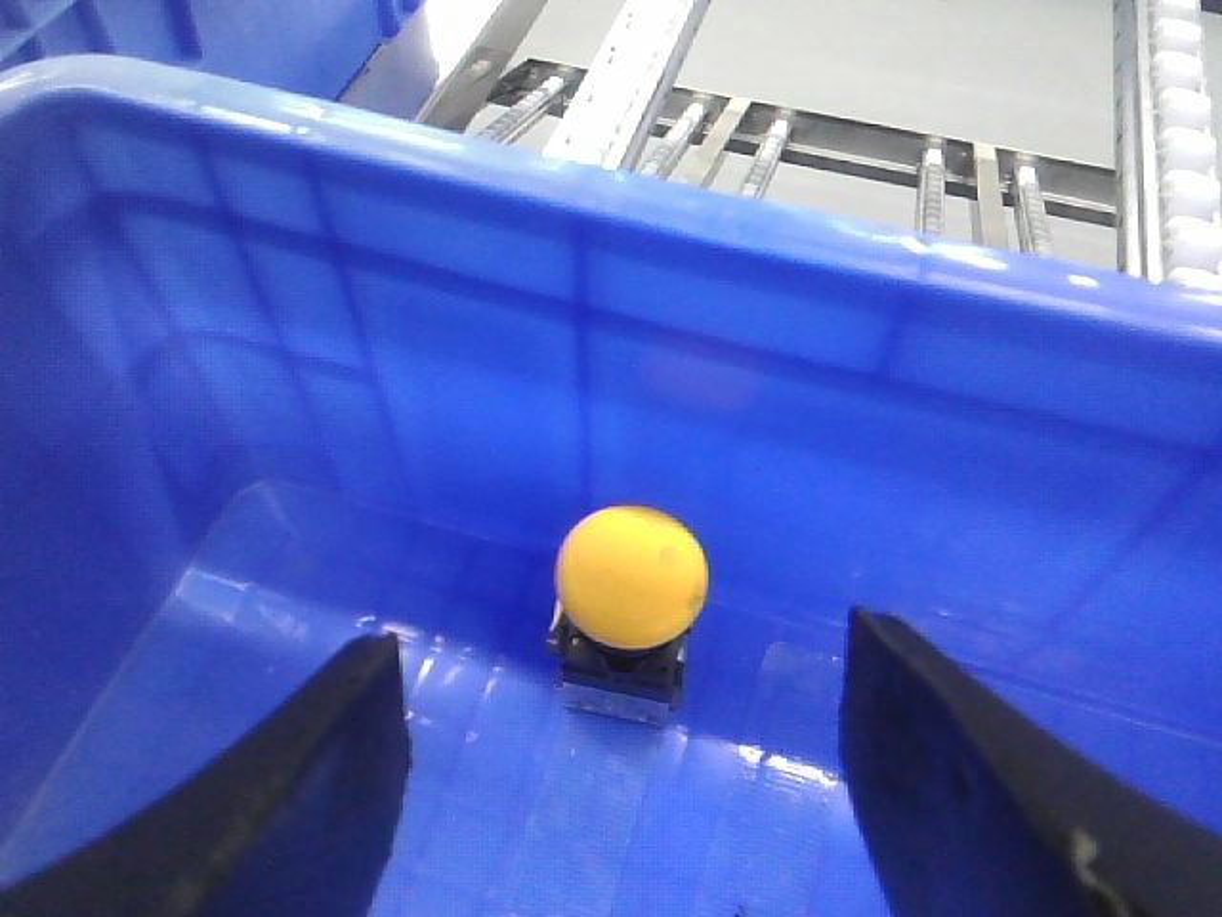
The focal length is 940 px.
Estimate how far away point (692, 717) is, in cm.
29.2
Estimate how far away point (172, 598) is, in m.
0.311
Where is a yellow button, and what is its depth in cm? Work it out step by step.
Location: (631, 564)
Endpoints: (556, 577), (707, 577)
Size in the image = 707 - 556 = 151 px
Real size: about 3.8 cm
Depth = focal length * real size / size in the image = 940 * 3.8 / 151 = 23.7 cm
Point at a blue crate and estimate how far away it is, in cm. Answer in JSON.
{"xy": [333, 354], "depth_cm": 26.6}
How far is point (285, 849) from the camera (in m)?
0.079
